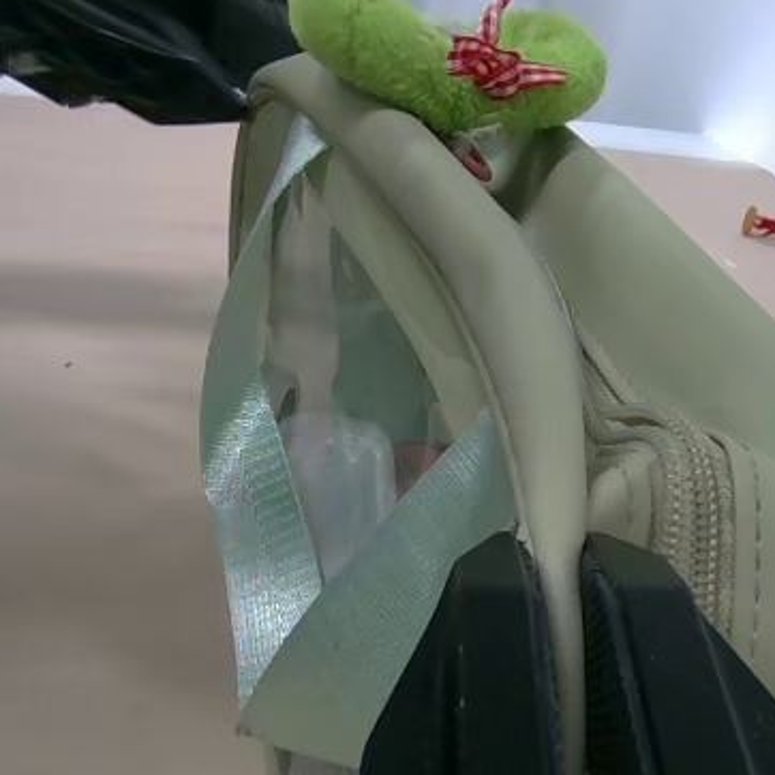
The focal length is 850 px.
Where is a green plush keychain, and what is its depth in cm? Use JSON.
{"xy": [529, 73], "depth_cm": 16.0}
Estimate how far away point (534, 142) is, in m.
0.170
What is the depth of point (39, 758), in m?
0.214
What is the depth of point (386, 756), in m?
0.067
